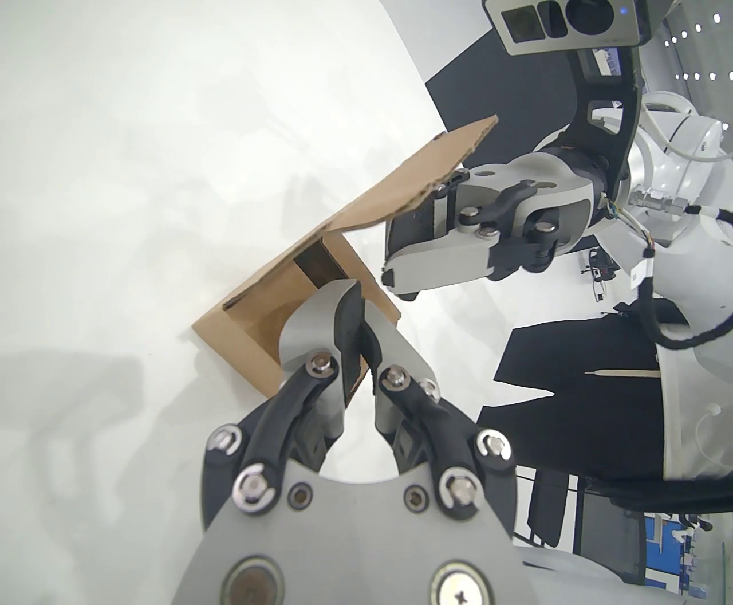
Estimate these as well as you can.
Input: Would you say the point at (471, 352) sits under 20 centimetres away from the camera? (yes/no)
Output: No.
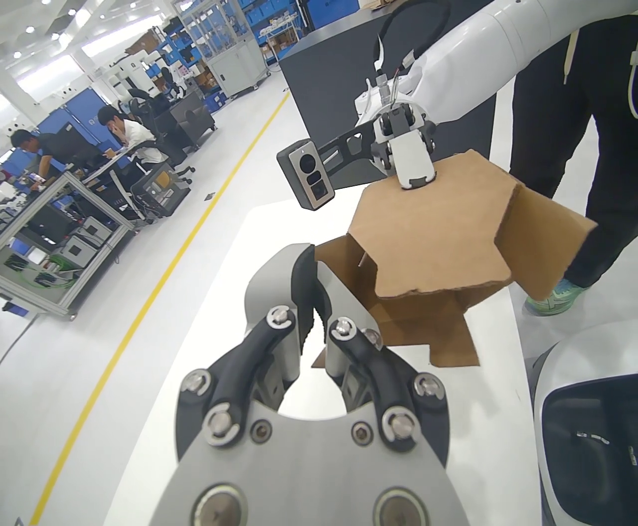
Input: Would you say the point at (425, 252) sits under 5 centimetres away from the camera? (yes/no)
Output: No.
